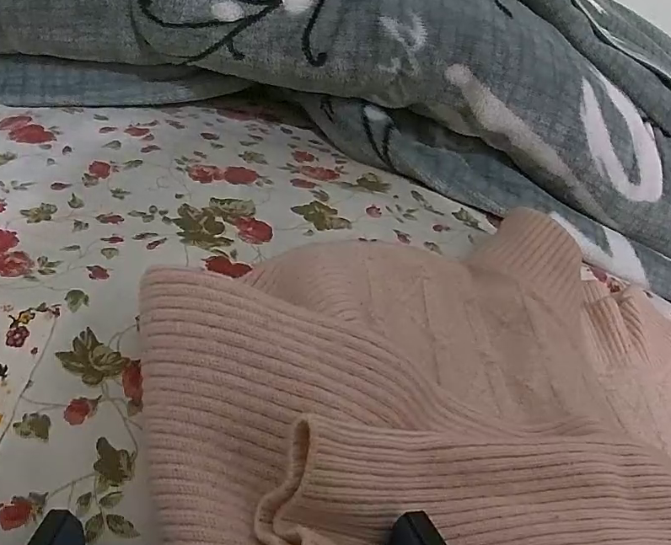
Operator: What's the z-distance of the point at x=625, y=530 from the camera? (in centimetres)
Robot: 11.8
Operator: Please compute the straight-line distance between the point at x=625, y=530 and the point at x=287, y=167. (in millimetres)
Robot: 228
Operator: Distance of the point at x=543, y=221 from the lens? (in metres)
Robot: 0.243
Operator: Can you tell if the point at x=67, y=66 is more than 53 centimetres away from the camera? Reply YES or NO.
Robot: NO
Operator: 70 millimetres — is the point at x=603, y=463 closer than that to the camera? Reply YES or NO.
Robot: NO
